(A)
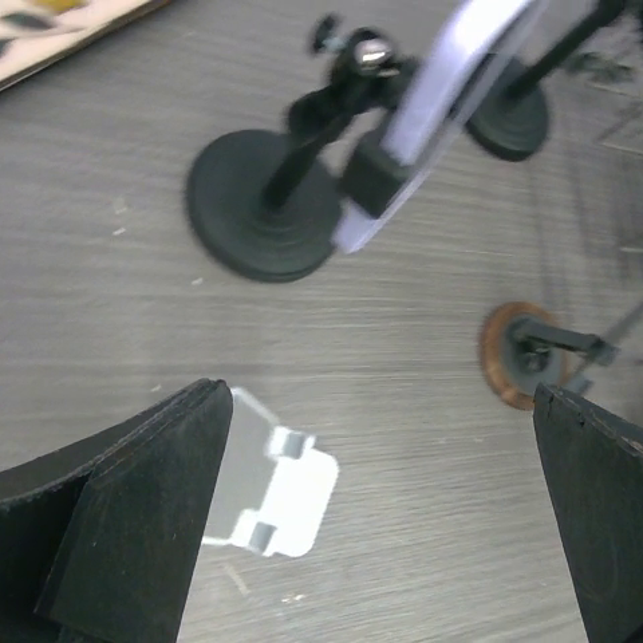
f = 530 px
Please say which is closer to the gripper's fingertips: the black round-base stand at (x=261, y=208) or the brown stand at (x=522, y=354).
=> black round-base stand
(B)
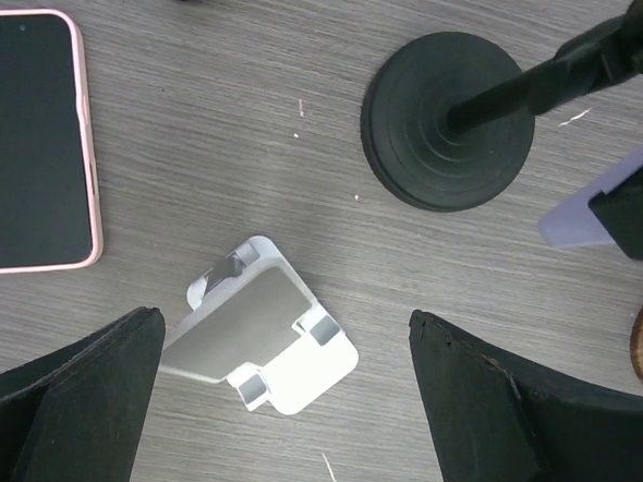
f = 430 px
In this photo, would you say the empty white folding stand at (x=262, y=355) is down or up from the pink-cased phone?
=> down
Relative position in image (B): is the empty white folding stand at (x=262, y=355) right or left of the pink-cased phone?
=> right
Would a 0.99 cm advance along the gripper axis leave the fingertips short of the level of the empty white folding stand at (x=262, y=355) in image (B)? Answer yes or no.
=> yes
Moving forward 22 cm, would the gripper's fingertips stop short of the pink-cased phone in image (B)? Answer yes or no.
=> no
